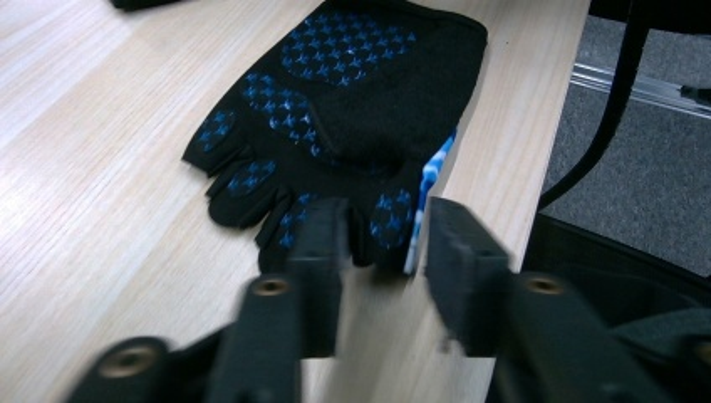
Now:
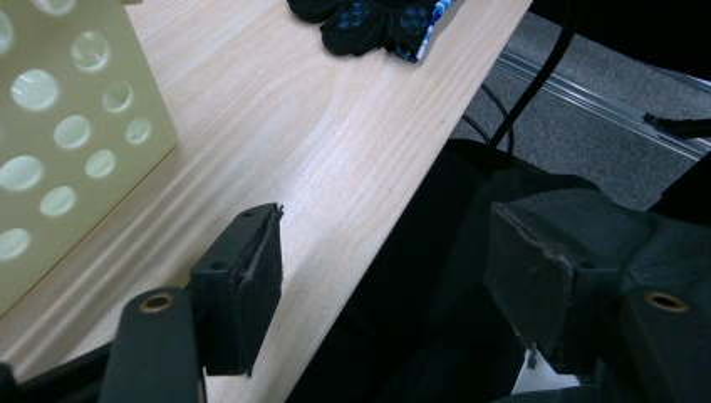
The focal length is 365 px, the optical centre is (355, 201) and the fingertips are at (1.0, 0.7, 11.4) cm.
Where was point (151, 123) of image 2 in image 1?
out of view
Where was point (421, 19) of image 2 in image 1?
[403, 210]
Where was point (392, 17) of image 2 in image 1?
[359, 217]
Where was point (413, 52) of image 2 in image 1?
[398, 267]
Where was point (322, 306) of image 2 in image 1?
out of view
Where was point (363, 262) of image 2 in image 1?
out of view
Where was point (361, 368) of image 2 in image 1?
out of view
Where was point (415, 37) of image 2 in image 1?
[396, 250]
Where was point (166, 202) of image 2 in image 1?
out of view
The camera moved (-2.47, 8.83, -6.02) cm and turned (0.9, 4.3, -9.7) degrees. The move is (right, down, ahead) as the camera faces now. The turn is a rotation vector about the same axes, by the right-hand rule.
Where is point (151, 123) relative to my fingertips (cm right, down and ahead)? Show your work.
Same point in image 1: out of view, so can't triangulate
Depth ≈ 12.0 cm
Right of the camera = (x − centre x) × depth ÷ focal length = (151 − 355) × 12.0 ÷ 365 = -6.7 cm
Down from the camera = (y − centre y) × depth ÷ focal length = (123 − 201) × 12.0 ÷ 365 = -2.6 cm
Offset = (right, down, depth) − fingertips = (-6.7, -2.6, 12.0) − (1.0, 0.7, 11.4) = (-7.7, -3.3, 0.6) cm
Between the fingers? no
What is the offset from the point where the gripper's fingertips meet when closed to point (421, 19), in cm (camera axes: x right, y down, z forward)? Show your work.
Same point in image 1: (403, 210)
Lens distortion: small
With the camera's turn undone = (403, 210) rotated by (-0.9, -4.3, 9.7) degrees = (373, 221)
Parallax in y = 221 − 19 = 202 px
Pixels from centre = 221 − 201 = 20 px
Depth = (focal length × move down − pixels from centre × move ahead) ÷ parallax = (365 × 8.83 − 20 × (-6.02)) ÷ 202 = (3222.95 − (-120.4)) ÷ 202 = 3343.35 ÷ 202 = 16.6 cm
Right of the camera = (x − centre x) × depth ÷ focal length = (421 − 355) × 16.6 ÷ 365 = 3.0 cm
Down from the camera = (y − centre y) × depth ÷ focal length = (19 − 201) × 16.6 ÷ 365 = -8.3 cm
Offset = (right, down, depth) − fingertips = (3.0, -8.3, 16.6) − (1.0, 0.7, 11.4) = (2.0, -9.0, 5.2) cm
Between the fingers? no
